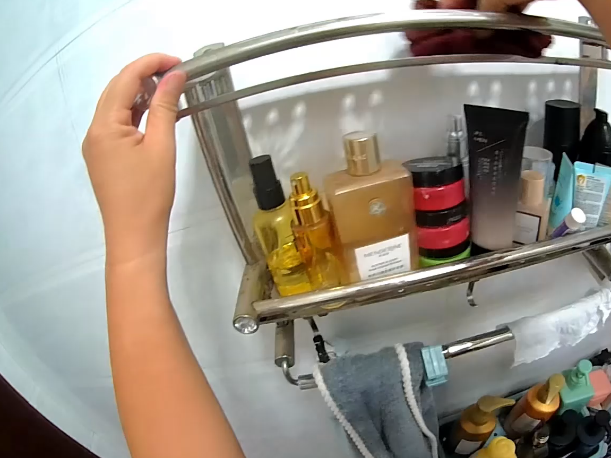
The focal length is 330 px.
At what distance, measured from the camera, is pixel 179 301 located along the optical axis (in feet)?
1.625

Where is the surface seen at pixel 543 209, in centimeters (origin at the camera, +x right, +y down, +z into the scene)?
(23.6, -2.5, 26.5)

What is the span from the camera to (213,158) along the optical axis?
285 millimetres

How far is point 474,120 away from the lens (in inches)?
9.52

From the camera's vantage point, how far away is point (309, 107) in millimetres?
335

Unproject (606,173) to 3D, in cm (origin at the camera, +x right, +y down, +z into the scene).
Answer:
(30.0, -6.7, 22.5)

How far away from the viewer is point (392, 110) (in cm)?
33.2

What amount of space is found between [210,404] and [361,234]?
0.185 metres

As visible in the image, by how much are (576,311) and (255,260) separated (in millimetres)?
402

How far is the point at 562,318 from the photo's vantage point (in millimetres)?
305

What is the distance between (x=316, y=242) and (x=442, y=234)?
4.68 inches

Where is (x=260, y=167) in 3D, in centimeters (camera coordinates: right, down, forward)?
(-4.1, -5.4, 28.3)

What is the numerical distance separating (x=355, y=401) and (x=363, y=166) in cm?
26.7

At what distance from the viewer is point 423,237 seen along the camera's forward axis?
28.8 centimetres

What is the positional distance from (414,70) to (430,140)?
85 mm

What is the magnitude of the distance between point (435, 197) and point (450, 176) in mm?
24

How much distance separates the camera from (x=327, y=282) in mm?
302

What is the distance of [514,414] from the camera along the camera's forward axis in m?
0.461
